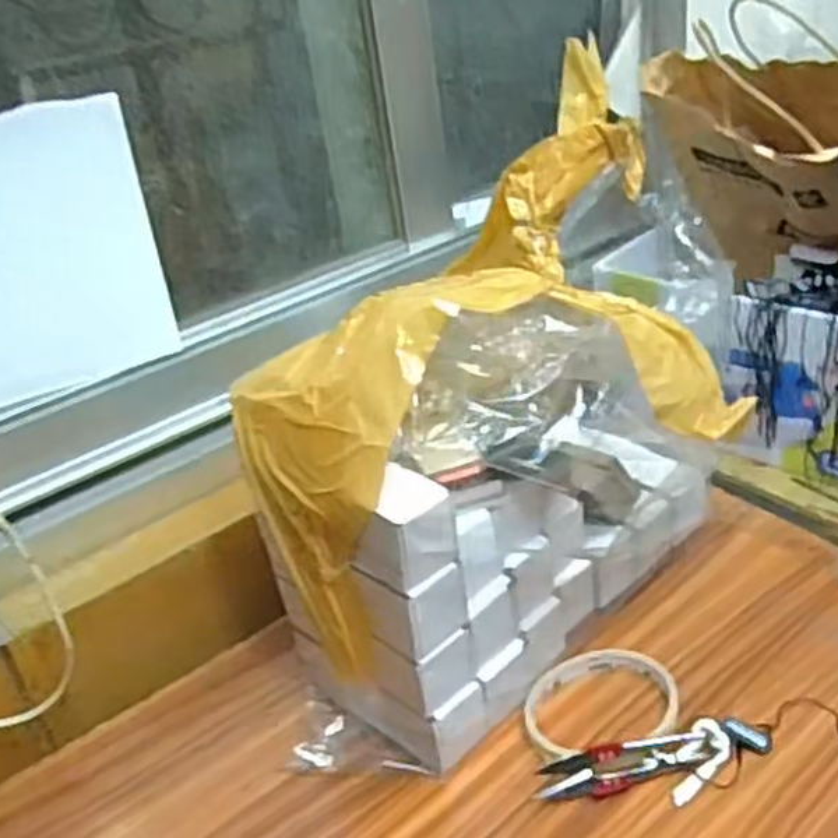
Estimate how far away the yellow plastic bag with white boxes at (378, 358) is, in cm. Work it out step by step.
Opposite edges: (237, 447), (643, 171)
Real size ≈ 28.3 cm
Size in the image = √((643 - 237)² + (447 - 171)²) = 491 px
Focal length ≈ 980 px
Depth = focal length · real size / size in the image = 980 · 28.3 / 491 = 56.5 cm
